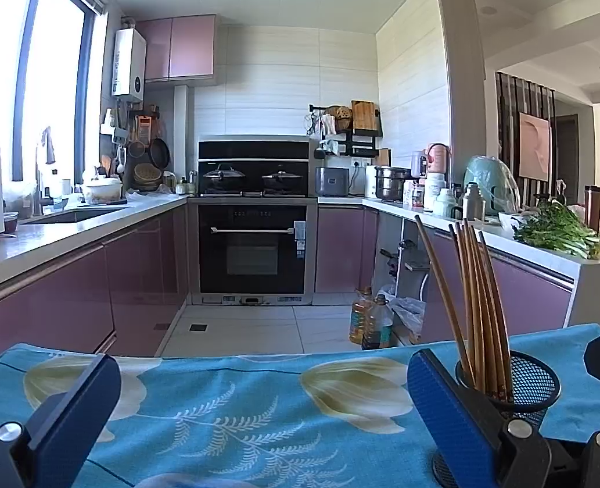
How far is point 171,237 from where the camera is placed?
81.93 inches

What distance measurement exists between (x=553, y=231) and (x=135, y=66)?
2674 millimetres

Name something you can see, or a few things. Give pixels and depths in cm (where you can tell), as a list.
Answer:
- window (9, 70)
- tablecloth (237, 437): 28.2 cm

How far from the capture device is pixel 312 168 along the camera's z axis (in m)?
2.81

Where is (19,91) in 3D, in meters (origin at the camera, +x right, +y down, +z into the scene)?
(-1.342, -0.772, 1.228)

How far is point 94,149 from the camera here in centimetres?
202.9

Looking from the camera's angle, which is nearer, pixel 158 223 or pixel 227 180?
pixel 158 223

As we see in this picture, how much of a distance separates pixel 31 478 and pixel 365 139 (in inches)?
122.90

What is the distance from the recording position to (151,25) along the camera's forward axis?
234.1 cm

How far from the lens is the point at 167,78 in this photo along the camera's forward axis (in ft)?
8.06

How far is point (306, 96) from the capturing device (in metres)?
2.88

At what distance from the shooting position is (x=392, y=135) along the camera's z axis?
2753 millimetres

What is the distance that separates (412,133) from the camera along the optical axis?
2.36 metres

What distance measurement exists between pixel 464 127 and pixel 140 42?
2.34m

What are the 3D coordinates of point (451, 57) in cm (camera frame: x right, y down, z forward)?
(89.5, -106.9, 173.6)

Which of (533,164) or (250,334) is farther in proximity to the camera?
(533,164)

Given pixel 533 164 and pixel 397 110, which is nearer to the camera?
pixel 397 110

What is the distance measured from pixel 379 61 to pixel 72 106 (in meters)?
2.50
